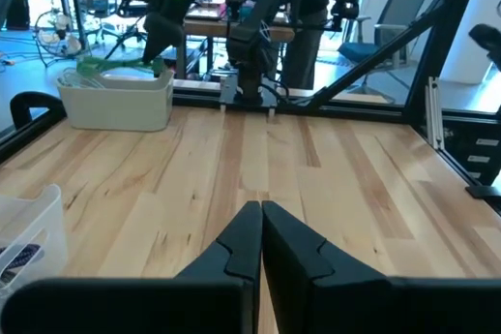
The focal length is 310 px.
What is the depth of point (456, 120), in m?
0.674
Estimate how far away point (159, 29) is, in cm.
50.0
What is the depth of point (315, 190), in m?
0.461
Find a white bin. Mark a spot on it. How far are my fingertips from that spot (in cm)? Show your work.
Where the fingertips would meet: pixel (262, 218), depth ≈ 11.0 cm
White bin: pixel (127, 106), depth ≈ 55.9 cm
Forward = object depth − fingertip depth = 55.9 − 11.0 = 44.9 cm
Right of the fingertips ≈ -20.0 cm
Down from the fingertips ≈ -11.9 cm
Straight-line distance = √(forward² + right² + down²) = √(44.9² + (-20.0)² + (-11.9)²) = 50.6 cm
